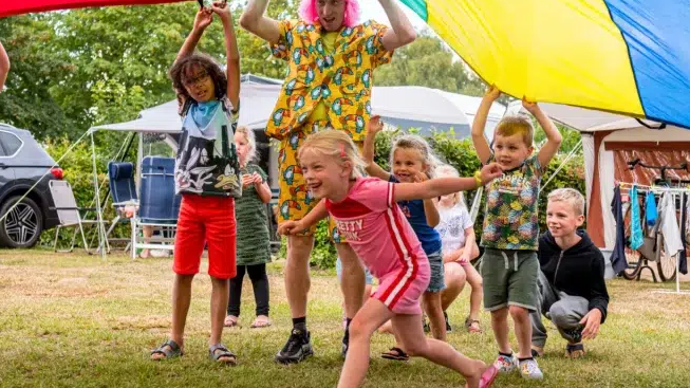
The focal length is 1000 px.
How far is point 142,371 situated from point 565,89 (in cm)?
214

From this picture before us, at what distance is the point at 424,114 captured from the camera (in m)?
15.6

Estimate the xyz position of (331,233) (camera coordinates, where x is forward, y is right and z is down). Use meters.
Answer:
(4.74, -0.06, 0.18)

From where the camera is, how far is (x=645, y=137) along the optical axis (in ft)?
40.0

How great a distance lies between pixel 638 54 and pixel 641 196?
7395mm

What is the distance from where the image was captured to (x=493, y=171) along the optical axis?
140 inches

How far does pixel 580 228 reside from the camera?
664 centimetres

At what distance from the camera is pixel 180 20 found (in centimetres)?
2687

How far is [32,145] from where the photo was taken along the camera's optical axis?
45.5 ft

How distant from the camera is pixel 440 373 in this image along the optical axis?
458 cm

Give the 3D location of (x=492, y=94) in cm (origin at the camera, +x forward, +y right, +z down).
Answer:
(412, 61, -41)

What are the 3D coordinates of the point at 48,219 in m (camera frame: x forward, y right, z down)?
(13.76, -4.07, 0.35)

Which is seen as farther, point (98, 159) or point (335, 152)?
point (98, 159)

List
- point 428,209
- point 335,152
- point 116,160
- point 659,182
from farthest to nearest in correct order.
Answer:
1. point 116,160
2. point 659,182
3. point 428,209
4. point 335,152

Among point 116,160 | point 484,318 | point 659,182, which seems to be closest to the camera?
point 484,318

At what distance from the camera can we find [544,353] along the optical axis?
5500mm

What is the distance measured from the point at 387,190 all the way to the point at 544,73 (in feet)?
3.05

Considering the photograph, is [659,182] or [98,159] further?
[98,159]

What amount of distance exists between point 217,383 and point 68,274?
243 inches

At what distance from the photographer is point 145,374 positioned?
13.9 ft

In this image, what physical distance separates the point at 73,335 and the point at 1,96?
836 inches

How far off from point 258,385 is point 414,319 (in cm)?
79
